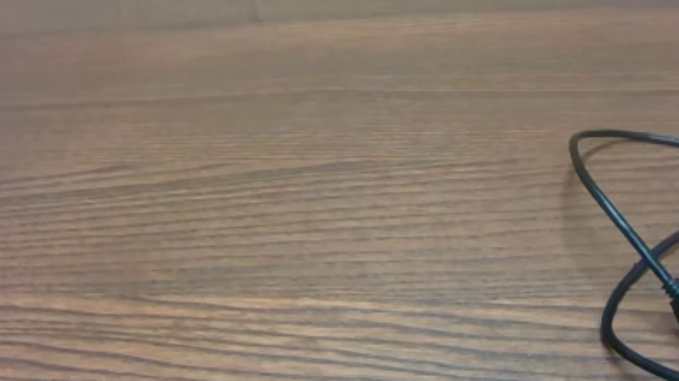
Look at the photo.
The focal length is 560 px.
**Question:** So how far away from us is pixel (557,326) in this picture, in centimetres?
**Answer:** From where the picture was taken, pixel (557,326) is about 25.0 centimetres away.

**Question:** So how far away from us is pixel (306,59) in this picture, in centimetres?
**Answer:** From where the picture was taken, pixel (306,59) is about 51.0 centimetres away.

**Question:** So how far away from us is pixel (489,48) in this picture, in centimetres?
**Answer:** From where the picture was taken, pixel (489,48) is about 48.8 centimetres away.

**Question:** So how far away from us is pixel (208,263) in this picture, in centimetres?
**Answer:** From where the picture was taken, pixel (208,263) is about 31.2 centimetres away.

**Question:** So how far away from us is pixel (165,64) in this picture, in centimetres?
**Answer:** From where the picture was taken, pixel (165,64) is about 53.5 centimetres away.

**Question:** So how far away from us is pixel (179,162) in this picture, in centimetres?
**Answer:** From where the picture was taken, pixel (179,162) is about 39.7 centimetres away.

